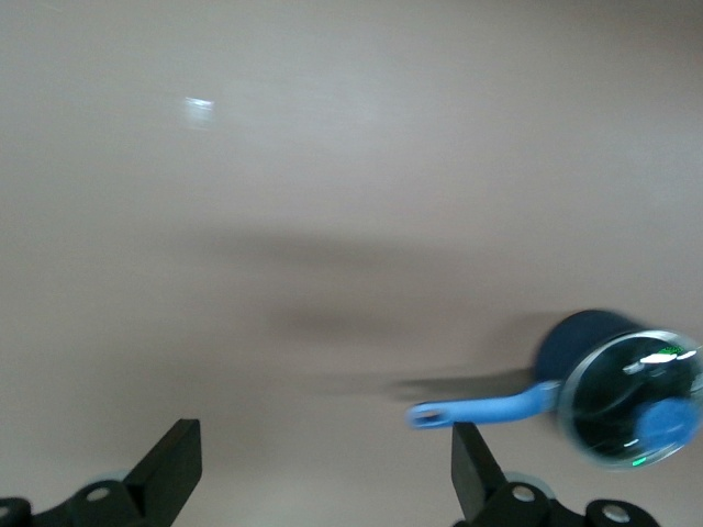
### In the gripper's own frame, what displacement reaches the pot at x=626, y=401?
299 millimetres right / 104 millimetres down / 277 millimetres forward

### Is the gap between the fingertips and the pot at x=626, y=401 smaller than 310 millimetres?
No

